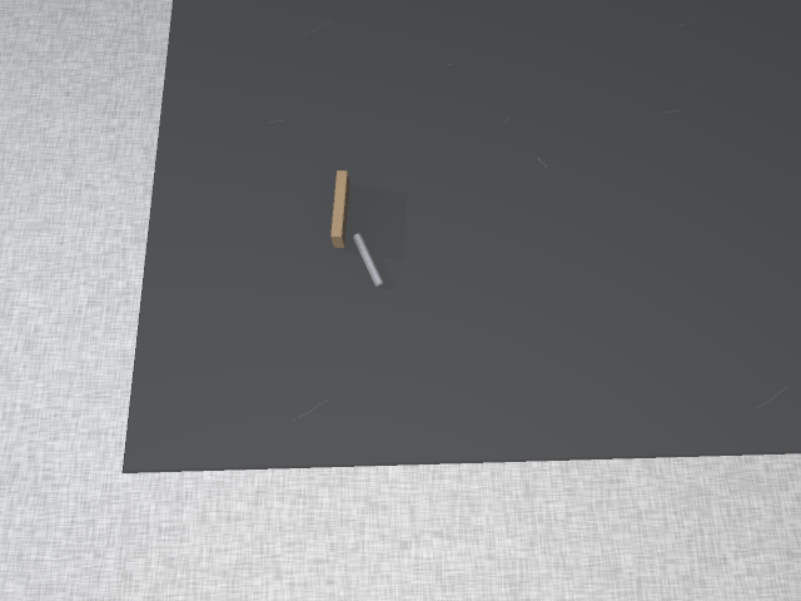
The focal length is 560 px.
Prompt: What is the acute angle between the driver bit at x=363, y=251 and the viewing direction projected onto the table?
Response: 24 degrees

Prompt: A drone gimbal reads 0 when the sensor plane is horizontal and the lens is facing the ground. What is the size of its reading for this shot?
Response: 16 degrees

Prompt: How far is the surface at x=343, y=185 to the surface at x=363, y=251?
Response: 0.060 meters

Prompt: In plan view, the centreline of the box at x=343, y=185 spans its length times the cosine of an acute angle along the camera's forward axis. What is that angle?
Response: 3 degrees

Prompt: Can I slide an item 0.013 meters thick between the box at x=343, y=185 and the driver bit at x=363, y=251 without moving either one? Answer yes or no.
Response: no

